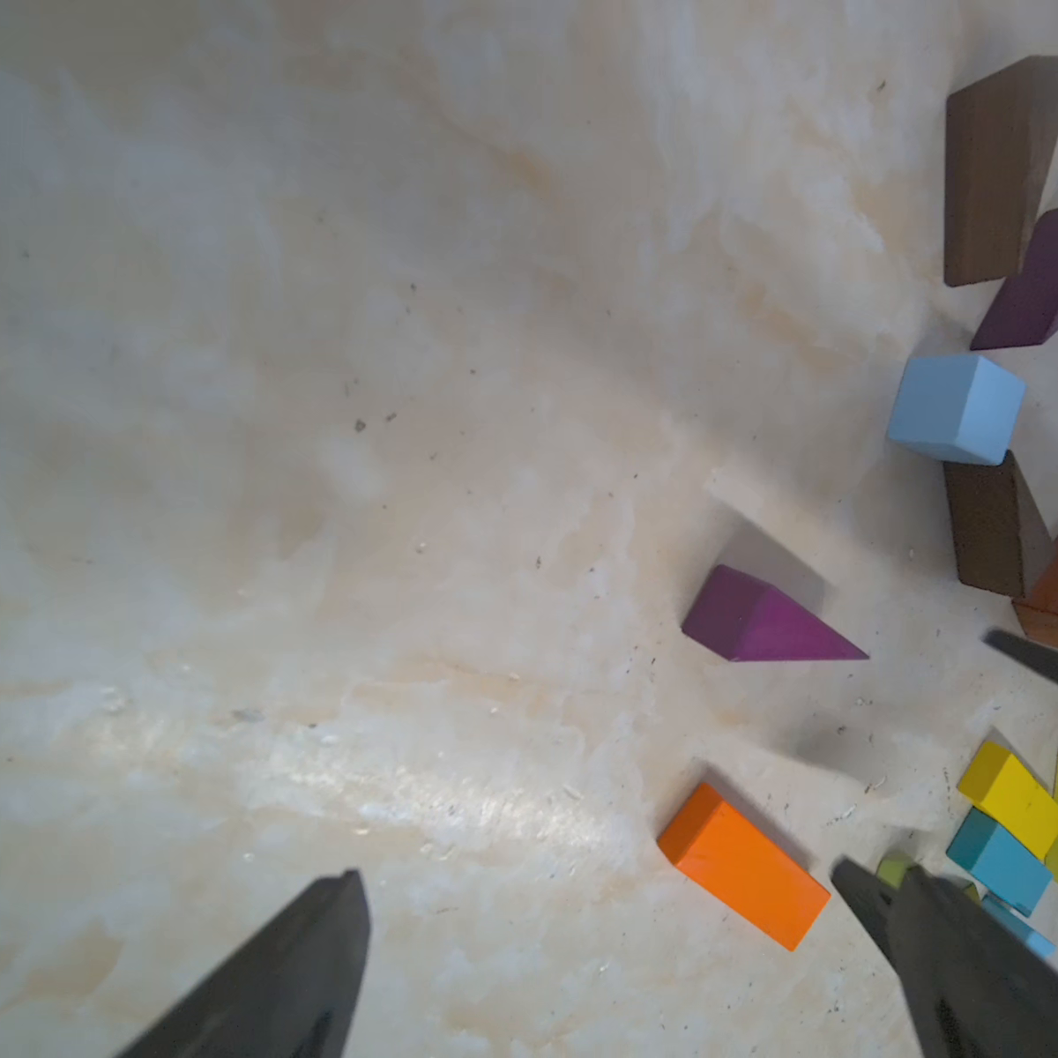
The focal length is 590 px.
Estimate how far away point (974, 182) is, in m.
0.210
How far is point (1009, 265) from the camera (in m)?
0.208
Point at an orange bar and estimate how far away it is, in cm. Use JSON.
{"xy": [719, 850], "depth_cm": 21.9}
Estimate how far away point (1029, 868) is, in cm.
32.8
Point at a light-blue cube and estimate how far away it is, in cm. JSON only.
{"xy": [960, 394], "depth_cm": 20.9}
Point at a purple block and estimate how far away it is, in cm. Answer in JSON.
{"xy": [748, 622], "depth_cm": 18.8}
